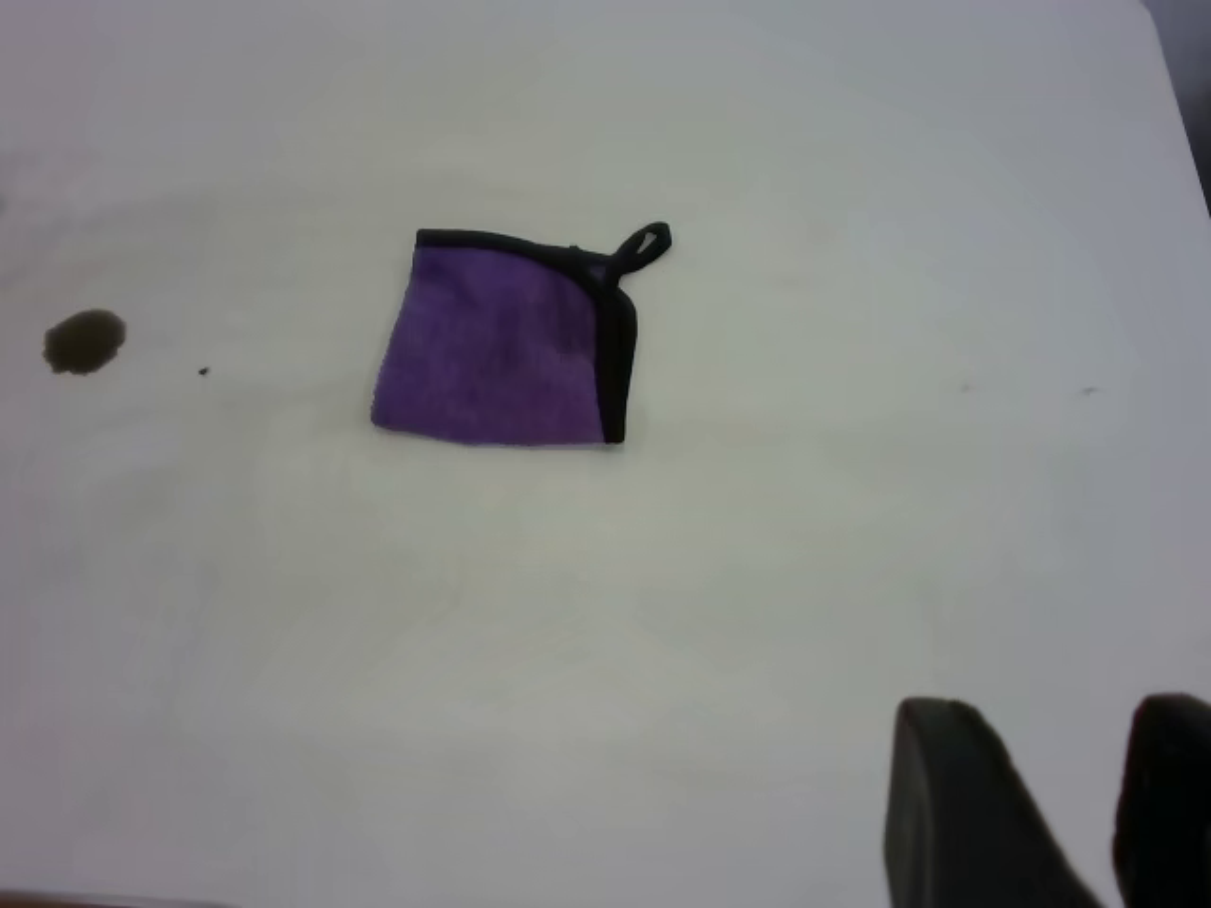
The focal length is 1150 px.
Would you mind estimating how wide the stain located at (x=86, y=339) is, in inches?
about 1.6 inches
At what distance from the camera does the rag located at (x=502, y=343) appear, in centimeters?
about 55.5 centimeters
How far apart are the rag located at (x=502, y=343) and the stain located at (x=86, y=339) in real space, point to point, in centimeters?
about 20.5 centimeters
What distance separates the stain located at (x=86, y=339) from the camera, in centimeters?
about 56.9 centimeters
